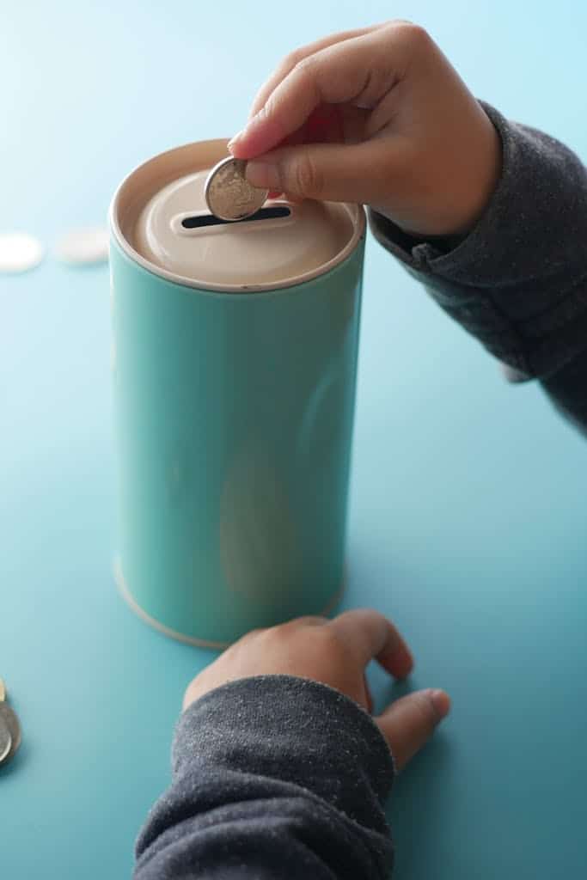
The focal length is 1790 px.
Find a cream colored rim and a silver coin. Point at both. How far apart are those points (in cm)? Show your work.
Cream colored rim: pixel (225, 288), depth ≈ 54.5 cm
Silver coin: pixel (232, 191), depth ≈ 56.9 cm
Difference in the image plane ≈ 3.3 cm
Depth difference = 56.9 - 54.5 = 2.4 cm
Total distance = √(difference in the image plane² + depth difference²) = √(3.3² + 2.4²) = 4.1 cm
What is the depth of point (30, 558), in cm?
65.4
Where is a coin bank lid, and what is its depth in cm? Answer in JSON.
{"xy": [222, 246], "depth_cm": 56.6}
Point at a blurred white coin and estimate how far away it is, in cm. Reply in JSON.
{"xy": [82, 247], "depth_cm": 77.6}
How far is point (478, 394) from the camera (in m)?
0.728
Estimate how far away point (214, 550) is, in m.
0.611
